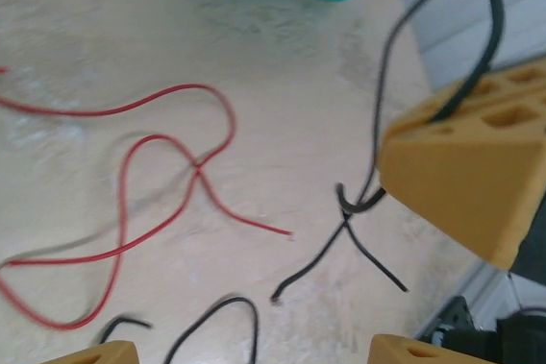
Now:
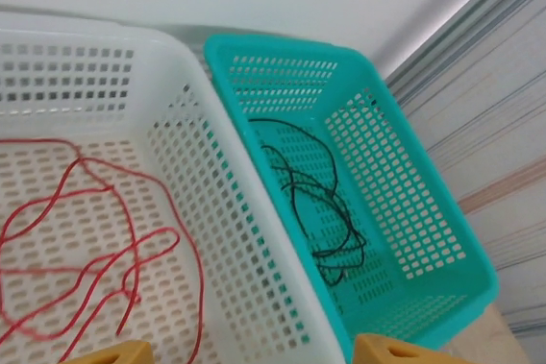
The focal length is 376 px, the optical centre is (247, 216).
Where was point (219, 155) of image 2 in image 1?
out of view
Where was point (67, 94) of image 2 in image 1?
out of view
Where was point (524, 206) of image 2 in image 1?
out of view
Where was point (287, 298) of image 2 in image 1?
out of view
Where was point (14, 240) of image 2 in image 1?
out of view
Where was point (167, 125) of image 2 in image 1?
out of view
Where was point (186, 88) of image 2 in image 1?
out of view
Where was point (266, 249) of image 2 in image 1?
out of view
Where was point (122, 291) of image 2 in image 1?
out of view
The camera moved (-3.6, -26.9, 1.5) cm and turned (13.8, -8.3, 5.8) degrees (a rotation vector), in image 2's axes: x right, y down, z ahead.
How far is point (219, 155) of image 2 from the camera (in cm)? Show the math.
In image 1: out of view, so can't triangulate
Estimated depth ≈ 32.8 cm
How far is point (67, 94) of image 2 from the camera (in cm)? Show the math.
In image 1: out of view, so can't triangulate
Estimated depth ≈ 32.9 cm
